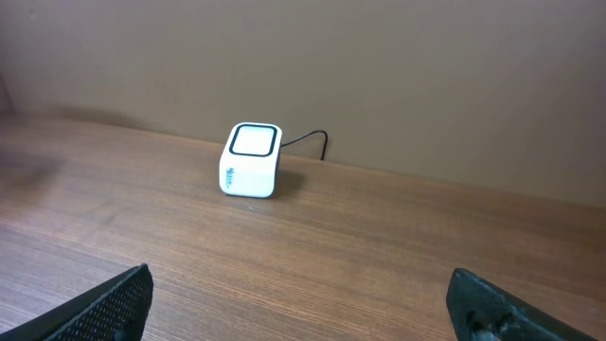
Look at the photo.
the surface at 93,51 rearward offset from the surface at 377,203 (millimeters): 198
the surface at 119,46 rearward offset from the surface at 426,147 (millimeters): 98
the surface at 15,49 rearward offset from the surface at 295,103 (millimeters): 147
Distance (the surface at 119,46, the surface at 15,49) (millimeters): 325
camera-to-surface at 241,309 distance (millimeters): 305
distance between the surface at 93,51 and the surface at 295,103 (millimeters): 498
